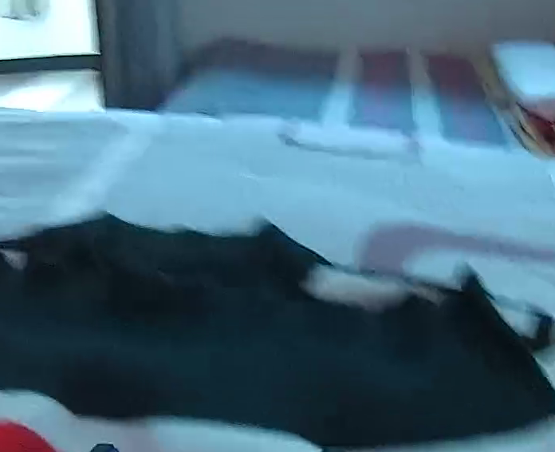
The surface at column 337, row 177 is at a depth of 40.8 cm.
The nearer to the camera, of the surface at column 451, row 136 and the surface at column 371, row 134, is the surface at column 371, row 134.
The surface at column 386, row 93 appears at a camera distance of 146.9 cm.
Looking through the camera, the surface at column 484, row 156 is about 45.9 cm away.
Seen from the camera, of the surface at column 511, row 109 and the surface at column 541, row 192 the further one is the surface at column 511, row 109.
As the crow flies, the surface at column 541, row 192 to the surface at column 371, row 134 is 14.4 cm.
